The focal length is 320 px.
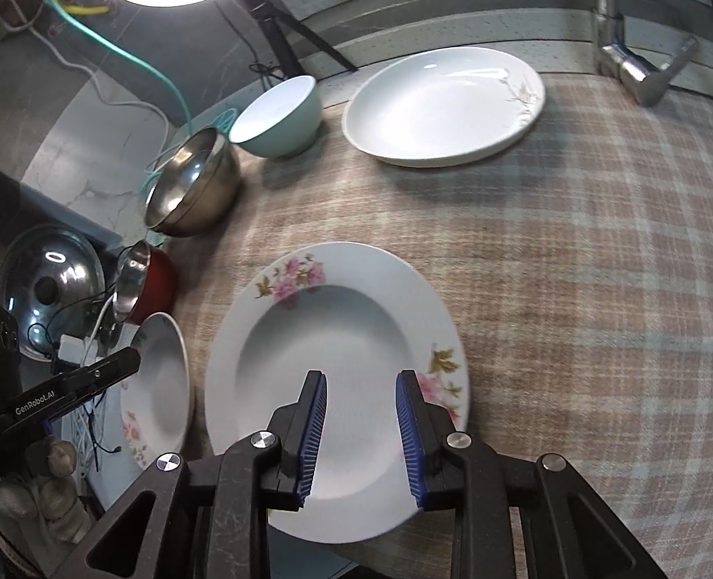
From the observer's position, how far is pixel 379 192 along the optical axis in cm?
24.9

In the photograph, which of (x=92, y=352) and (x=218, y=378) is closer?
(x=218, y=378)

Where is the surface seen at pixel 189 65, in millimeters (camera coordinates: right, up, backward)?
(-312, 421, -423)

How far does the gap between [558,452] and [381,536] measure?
123 millimetres

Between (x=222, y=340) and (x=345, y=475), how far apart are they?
0.474ft

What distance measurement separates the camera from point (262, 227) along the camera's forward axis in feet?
0.982

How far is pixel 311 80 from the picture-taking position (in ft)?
0.912

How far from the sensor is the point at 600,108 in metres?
0.178

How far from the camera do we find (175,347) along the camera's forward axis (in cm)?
29.9

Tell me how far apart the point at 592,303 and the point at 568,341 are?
1.13 inches

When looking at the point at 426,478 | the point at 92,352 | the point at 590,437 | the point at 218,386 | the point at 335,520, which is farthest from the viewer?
the point at 92,352

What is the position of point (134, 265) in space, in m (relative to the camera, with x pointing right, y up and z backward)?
(-0.303, 0.035, -0.357)

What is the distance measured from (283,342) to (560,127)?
0.283 meters

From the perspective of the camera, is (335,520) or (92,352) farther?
(92,352)

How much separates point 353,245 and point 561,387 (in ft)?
0.521

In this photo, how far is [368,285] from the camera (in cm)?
20.0

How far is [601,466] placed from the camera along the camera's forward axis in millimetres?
118

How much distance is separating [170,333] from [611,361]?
1.253 ft

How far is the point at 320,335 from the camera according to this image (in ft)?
0.742

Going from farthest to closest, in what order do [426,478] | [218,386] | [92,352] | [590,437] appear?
[92,352]
[218,386]
[590,437]
[426,478]

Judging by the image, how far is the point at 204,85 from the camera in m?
0.475

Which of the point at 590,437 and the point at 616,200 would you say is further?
the point at 616,200

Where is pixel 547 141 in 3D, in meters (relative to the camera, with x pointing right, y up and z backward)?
(0.148, 0.117, -0.195)
